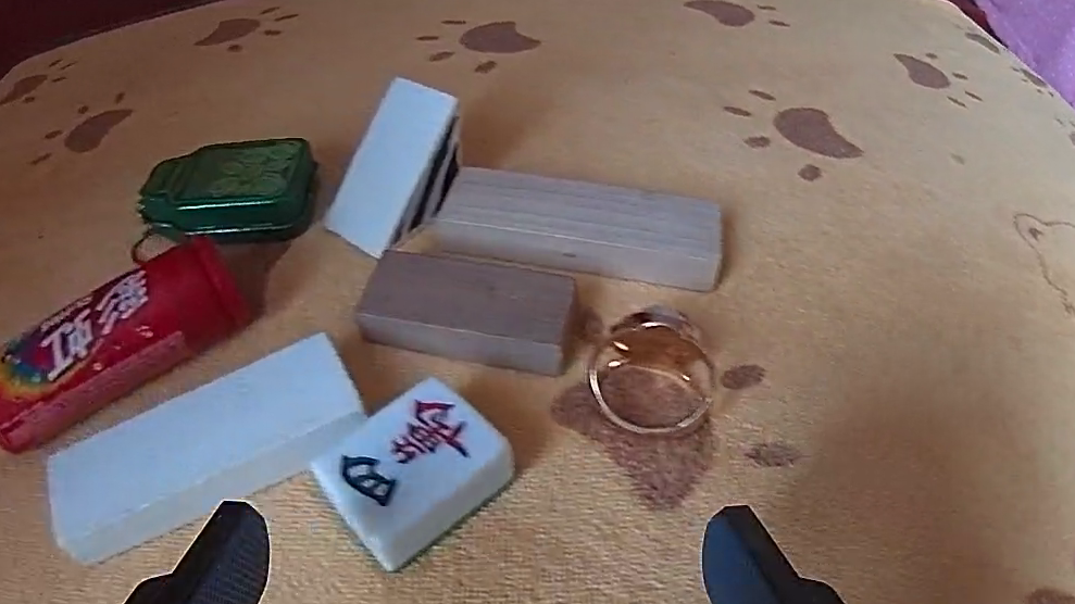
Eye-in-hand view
Would the claim 'the white tilted block at <391, 165> sits to the left of the pale wooden block at <579, 230> from the camera's view' be accurate?
Yes.
If the red candy tube were moved to the other side of the brown block at <467, 312>, which way would it travel in the picture, left or right?
Right.
Were the wrist camera rolled upside down about its lens axis, would the red candy tube show up to the left or right of the mahjong tile at <413, 469>?
Right.
Turn this picture upside down. Is the pale wooden block at <579, 230> then on the left or right of the white tilted block at <391, 165>?
Left.
To slide the green tin at <234, 187> to the nearest side edge of the photo, which way should it move, right or left?
Left.
